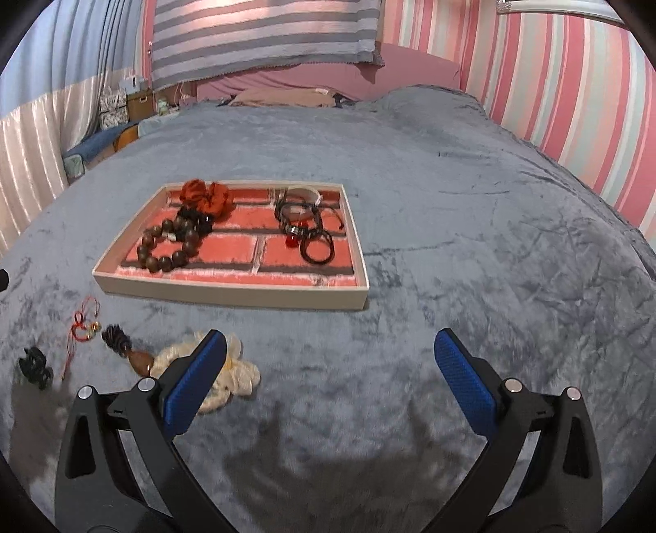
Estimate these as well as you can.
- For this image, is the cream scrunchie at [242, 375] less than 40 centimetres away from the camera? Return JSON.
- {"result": true}
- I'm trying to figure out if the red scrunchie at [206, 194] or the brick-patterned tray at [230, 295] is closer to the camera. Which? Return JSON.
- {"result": "brick-patterned tray"}
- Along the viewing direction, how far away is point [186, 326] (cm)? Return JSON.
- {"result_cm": 22.3}
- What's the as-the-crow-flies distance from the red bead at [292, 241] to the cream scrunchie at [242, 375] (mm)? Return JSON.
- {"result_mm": 192}
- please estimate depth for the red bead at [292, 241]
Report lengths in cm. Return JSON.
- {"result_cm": 33.2}
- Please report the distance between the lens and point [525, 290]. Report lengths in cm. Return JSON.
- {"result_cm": 28.6}
